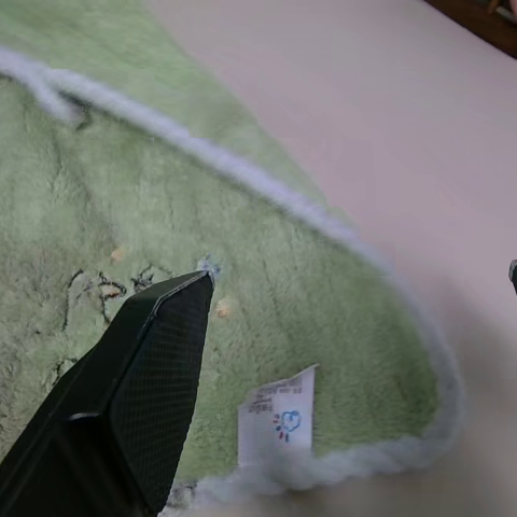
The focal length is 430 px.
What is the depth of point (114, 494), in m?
0.06
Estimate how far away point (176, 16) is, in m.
0.30
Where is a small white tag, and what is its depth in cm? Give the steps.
Pixel: (275, 415)
Endpoints: (238, 415), (311, 415)
Size in pixels = 311 - 238 = 73 px
True size: about 2.3 cm
Depth = focal length * true size / size in pixels = 430 * 2.3 / 73 = 13.5 cm
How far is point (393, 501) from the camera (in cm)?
12.6
